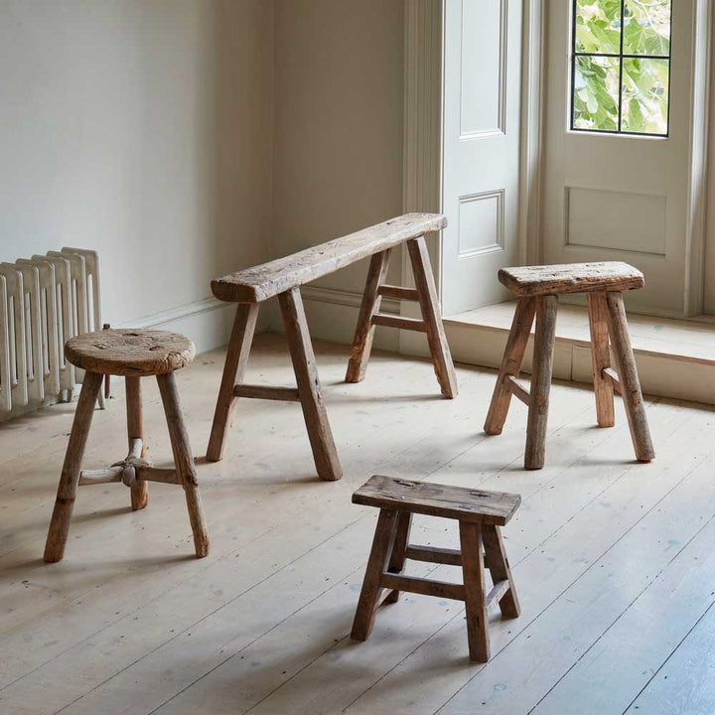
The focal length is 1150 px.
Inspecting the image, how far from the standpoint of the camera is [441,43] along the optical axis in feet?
15.9

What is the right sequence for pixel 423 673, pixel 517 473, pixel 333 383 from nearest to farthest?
pixel 423 673 < pixel 517 473 < pixel 333 383

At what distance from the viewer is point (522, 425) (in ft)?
14.1

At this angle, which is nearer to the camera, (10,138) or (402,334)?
(10,138)

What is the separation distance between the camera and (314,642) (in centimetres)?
275

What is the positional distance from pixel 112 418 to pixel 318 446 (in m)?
1.02

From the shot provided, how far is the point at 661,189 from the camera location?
201 inches

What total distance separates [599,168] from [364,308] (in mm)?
1375

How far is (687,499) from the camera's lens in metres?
3.60

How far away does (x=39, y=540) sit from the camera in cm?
330

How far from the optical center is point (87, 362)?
3107 millimetres

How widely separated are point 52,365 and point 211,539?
1.29 metres

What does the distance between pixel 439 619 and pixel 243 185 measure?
302 centimetres

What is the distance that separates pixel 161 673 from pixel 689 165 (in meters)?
3.37

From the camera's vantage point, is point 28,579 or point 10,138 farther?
point 10,138

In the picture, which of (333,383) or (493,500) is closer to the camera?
(493,500)

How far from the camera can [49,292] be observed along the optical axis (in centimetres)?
417

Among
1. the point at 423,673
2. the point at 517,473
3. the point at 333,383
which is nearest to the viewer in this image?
the point at 423,673

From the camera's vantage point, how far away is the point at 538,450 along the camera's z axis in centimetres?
385

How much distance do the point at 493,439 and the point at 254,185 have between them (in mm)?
1987

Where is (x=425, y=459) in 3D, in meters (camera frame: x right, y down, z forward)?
(0.23, 0.35, 3.95)

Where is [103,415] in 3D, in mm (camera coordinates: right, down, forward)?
(-968, 222, 4383)

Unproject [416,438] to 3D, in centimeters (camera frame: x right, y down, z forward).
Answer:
(21, 29, 416)
